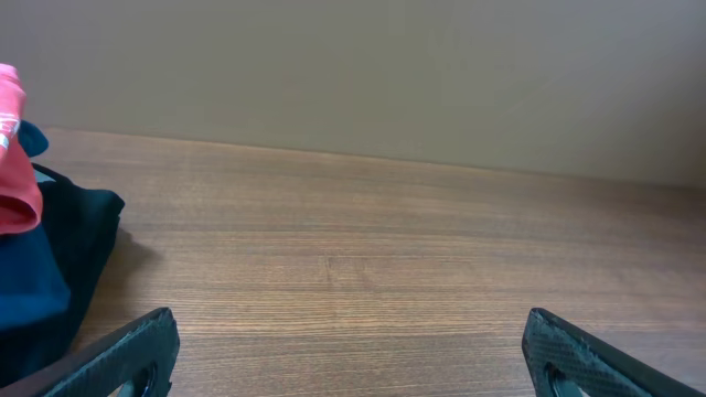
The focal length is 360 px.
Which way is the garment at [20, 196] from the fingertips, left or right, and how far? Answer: 18.7 cm to the left
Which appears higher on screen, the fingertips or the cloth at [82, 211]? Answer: The cloth at [82, 211]
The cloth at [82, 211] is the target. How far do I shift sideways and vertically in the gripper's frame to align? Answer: 21.9 cm to the left, 6.2 cm down
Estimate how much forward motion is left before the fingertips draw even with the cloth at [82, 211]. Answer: Approx. 18.2 cm
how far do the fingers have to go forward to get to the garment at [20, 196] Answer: Approx. 10.8 cm
